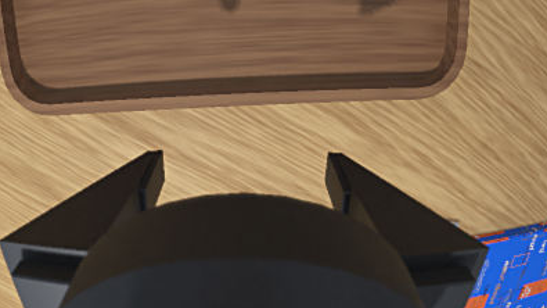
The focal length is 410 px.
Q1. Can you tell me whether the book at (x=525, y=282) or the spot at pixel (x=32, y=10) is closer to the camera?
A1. The spot at pixel (x=32, y=10).

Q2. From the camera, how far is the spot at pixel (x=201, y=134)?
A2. 254mm.

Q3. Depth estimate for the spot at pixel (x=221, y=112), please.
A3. 249mm.

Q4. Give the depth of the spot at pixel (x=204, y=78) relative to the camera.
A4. 236mm.

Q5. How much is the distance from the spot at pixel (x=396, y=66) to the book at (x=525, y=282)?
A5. 259mm.

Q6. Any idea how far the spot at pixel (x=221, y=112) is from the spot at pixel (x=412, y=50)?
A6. 125mm.

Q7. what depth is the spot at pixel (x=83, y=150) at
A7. 252mm.

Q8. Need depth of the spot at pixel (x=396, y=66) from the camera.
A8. 242mm.

